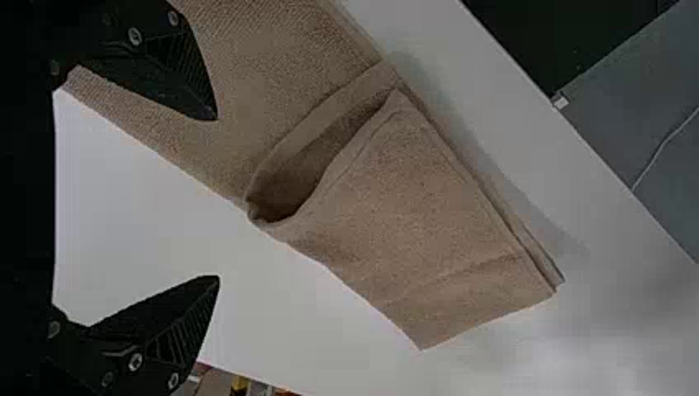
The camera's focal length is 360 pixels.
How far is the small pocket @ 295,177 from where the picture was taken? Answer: 28.9 centimetres
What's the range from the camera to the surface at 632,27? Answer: 62.7 centimetres
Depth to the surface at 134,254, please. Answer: 38.6 centimetres
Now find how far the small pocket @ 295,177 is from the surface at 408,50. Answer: 12.8 centimetres
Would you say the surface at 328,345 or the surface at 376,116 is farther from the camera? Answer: the surface at 328,345
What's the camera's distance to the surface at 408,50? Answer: 22.9 centimetres
